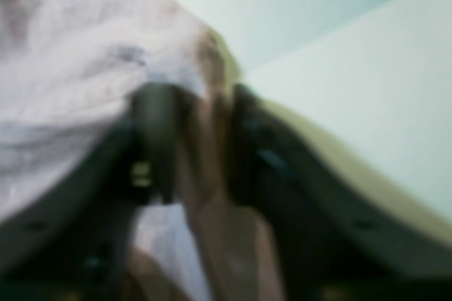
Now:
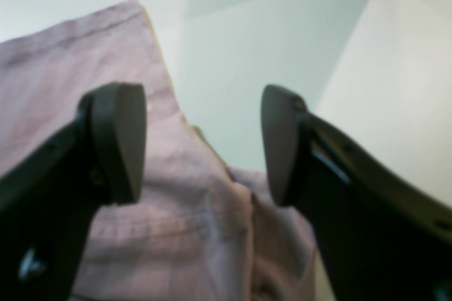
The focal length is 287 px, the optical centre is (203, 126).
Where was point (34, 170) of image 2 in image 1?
on the gripper
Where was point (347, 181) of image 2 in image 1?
on the gripper
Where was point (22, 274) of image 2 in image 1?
on the gripper
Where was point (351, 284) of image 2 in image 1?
on the gripper
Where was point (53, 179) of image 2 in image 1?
on the gripper
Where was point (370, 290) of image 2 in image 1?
on the gripper
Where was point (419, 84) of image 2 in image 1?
out of view
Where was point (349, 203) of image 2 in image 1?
on the gripper
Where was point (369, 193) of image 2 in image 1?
on the gripper
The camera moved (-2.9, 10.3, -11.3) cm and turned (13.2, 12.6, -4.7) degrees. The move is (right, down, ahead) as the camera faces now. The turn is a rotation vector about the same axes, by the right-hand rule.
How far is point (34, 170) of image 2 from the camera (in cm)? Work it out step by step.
Same point in image 1: it moves with the camera, so can't triangulate
Depth ≈ 6.9 cm
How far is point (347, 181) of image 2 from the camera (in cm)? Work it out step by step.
Same point in image 1: it moves with the camera, so can't triangulate
Depth ≈ 6.8 cm
